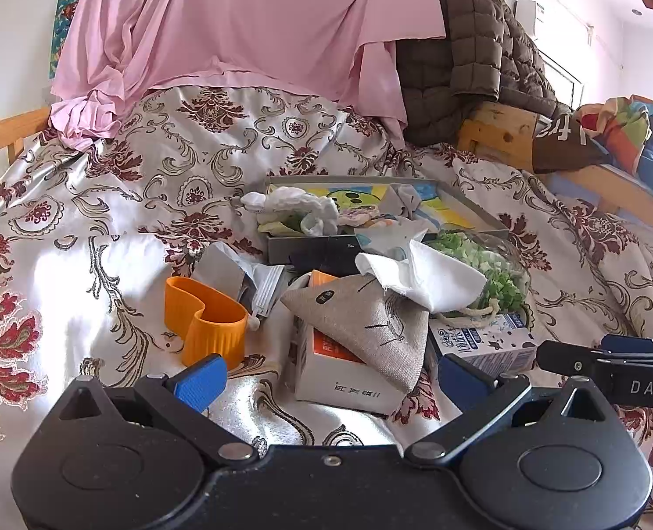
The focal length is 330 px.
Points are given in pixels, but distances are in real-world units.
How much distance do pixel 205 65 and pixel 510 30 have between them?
37.14 inches

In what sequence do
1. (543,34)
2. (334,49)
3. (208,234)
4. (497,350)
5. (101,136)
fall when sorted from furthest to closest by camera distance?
(543,34)
(334,49)
(101,136)
(208,234)
(497,350)

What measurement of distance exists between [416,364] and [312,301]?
0.080 m

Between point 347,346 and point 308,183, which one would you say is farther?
point 308,183

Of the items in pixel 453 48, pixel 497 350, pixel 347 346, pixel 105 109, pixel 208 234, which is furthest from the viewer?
pixel 453 48

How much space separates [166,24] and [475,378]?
3.727 ft

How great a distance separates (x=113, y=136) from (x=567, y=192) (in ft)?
3.186

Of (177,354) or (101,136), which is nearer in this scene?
(177,354)

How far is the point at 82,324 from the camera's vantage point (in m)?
0.199

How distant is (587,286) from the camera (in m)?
0.372

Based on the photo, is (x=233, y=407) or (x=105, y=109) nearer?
(x=233, y=407)

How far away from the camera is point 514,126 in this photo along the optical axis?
0.665 m

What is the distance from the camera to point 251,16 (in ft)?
2.645

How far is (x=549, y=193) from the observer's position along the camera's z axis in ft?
1.603

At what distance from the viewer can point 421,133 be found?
0.832 metres

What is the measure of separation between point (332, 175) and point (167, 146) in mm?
330

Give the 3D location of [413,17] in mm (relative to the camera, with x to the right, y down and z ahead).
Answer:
(241, -708, 714)

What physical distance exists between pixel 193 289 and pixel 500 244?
0.362m

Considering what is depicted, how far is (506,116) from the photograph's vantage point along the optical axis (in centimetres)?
68.3

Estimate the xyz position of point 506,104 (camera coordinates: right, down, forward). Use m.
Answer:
(0.494, -0.452, 0.730)

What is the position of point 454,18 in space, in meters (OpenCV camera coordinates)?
(0.346, -0.686, 0.662)

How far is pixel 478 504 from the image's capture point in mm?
41

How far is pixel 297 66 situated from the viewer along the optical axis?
936 mm
